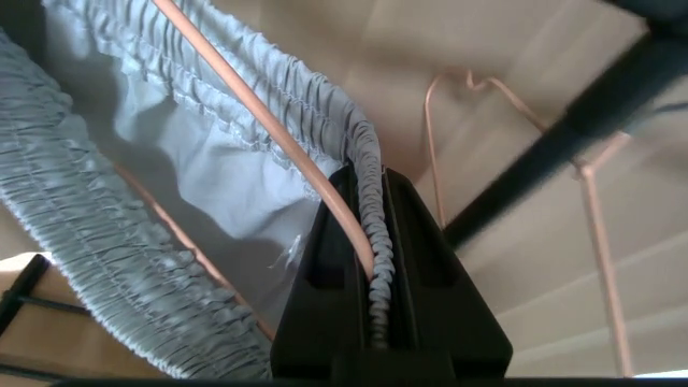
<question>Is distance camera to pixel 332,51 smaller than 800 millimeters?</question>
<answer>yep</answer>
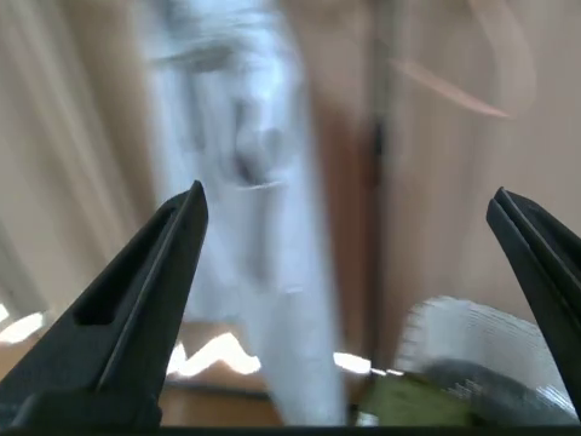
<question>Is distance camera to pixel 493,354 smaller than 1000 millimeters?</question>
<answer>yep</answer>
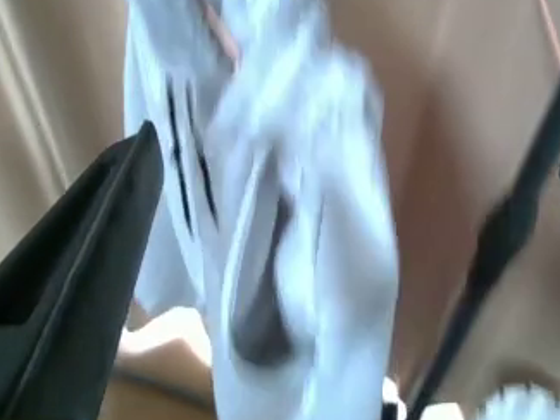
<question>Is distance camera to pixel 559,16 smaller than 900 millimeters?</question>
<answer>yep</answer>
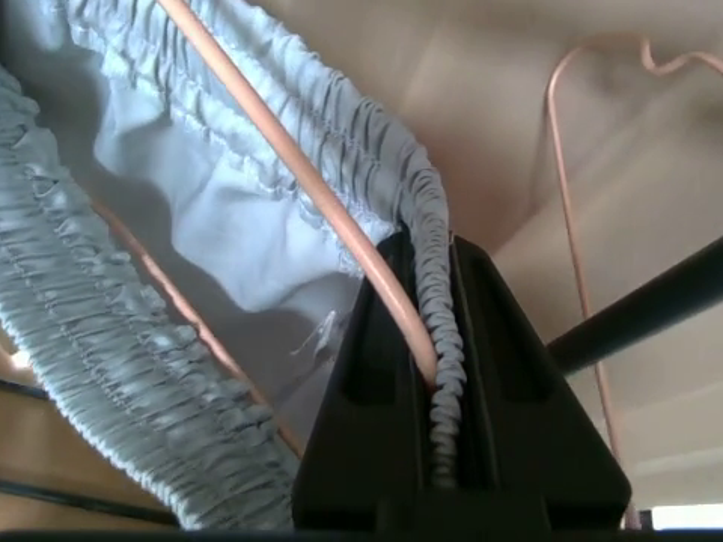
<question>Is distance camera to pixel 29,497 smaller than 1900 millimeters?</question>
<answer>yep</answer>
